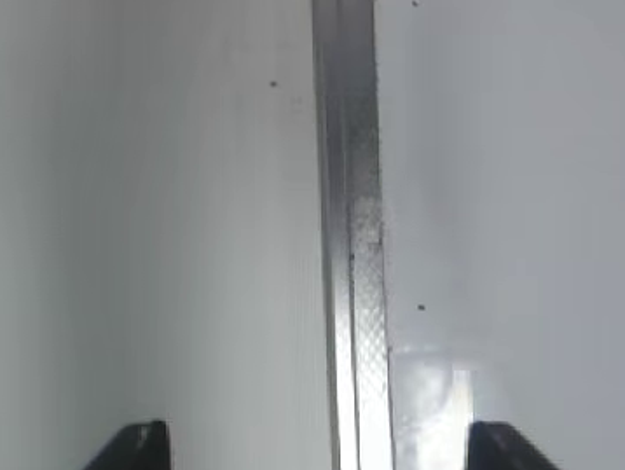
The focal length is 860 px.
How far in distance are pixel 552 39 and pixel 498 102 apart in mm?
25

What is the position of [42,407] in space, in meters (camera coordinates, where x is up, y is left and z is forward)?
(-0.056, 0.088, 0.276)

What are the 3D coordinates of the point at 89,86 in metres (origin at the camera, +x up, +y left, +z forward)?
(0.047, 0.071, 0.273)

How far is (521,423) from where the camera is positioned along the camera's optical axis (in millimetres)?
272

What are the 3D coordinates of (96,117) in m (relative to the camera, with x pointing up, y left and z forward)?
(0.037, 0.069, 0.273)

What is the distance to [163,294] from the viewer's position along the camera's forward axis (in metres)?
0.275

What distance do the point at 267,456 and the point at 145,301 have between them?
64 mm

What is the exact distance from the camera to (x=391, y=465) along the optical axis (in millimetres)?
273

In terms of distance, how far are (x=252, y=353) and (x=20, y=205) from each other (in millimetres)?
89

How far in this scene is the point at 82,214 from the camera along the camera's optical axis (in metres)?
0.274

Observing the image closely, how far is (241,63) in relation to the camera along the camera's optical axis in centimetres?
27.3

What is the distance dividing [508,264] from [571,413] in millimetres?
51

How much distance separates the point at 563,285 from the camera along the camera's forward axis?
27.1cm

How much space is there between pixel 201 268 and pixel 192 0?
0.277 ft

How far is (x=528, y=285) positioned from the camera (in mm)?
271

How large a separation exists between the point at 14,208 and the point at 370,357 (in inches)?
4.87

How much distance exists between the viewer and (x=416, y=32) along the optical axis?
0.269 metres

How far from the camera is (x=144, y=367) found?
27.5 centimetres
